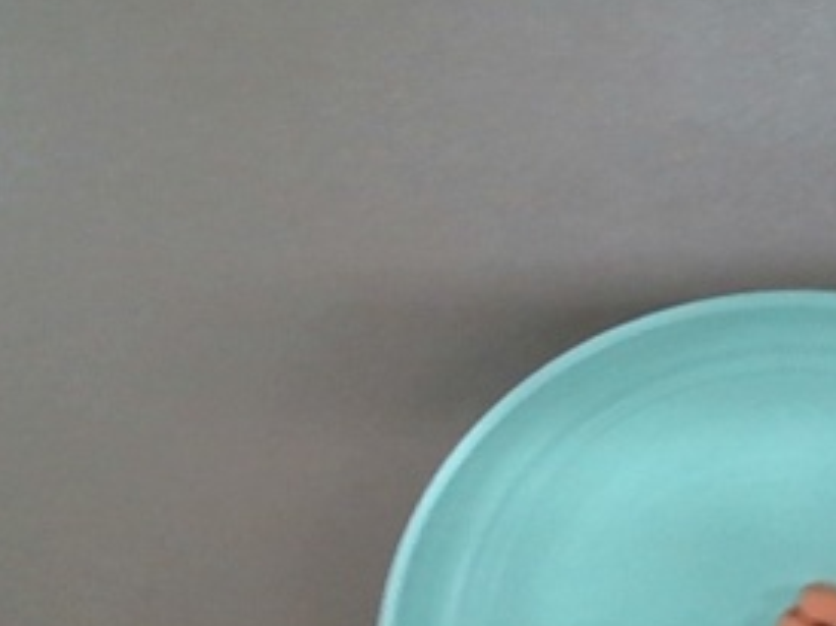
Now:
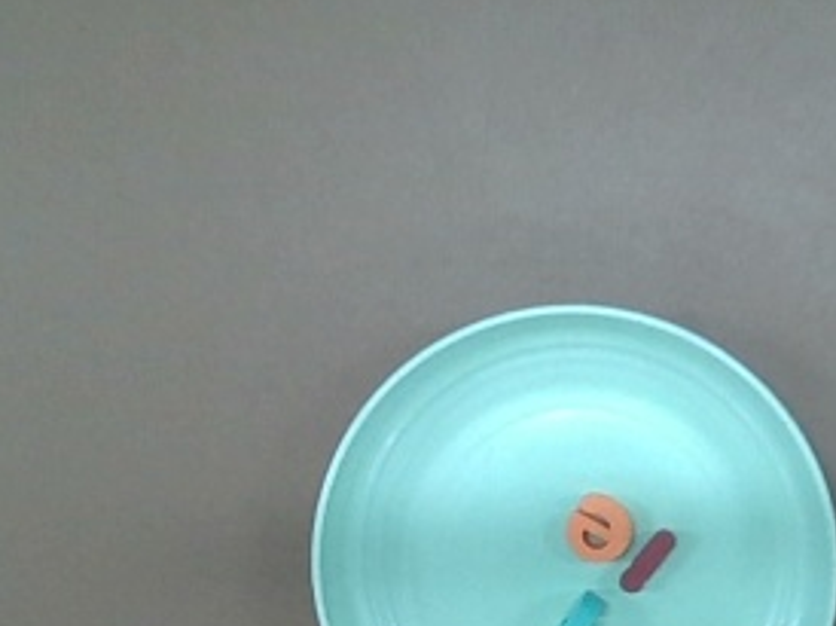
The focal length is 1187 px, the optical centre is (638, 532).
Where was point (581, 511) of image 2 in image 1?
[799, 614]
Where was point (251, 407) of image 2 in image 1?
[287, 430]
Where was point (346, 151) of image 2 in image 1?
[426, 14]
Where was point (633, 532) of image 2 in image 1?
out of view
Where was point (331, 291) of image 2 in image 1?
[404, 249]
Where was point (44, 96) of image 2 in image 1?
out of view
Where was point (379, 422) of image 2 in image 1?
[477, 471]
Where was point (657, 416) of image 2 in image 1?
out of view
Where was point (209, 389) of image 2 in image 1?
[223, 400]
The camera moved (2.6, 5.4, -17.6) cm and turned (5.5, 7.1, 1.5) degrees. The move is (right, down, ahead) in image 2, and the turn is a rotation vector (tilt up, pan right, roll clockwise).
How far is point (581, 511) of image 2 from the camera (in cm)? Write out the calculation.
In image 1: (799, 614)
Lens distortion: small
With the camera's turn undone = (799, 614) rotated by (-5.5, -7.1, -1.5) degrees = (655, 726)
Shift in y = 726 - 511 = 215 px
Pixels from centre = 726 - 532 = 194 px
Depth = (focal length * move down - pixels from centre * move ahead) / shift = (1187 * 5.4 - 194 * (-17.6)) / 215 = (6409.8 - (-3414.4)) / 215 = 9824.2 / 215 = 45.7 cm
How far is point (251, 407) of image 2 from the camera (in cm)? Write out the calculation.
In image 1: (287, 430)
Lens distortion: small
With the camera's turn undone = (287, 430) rotated by (-5.5, -7.1, -1.5) degrees = (120, 554)
Shift in y = 554 - 407 = 147 px
Pixels from centre = 554 - 532 = 22 px
Depth = (focal length * move down - pixels from centre * move ahead) / shift = (1187 * 5.4 - 22 * (-17.6)) / 147 = (6409.8 - (-387.2)) / 147 = 6797 / 147 = 46.2 cm
